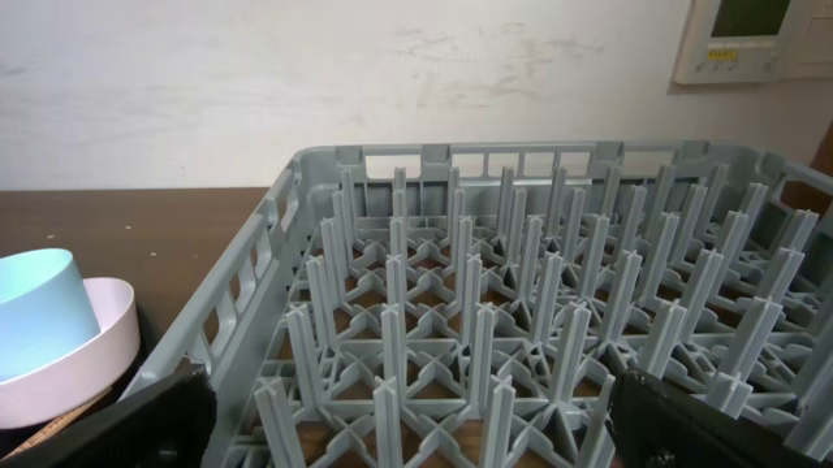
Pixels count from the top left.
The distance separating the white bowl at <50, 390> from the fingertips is 0.281 metres.
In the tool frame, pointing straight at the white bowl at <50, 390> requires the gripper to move down.
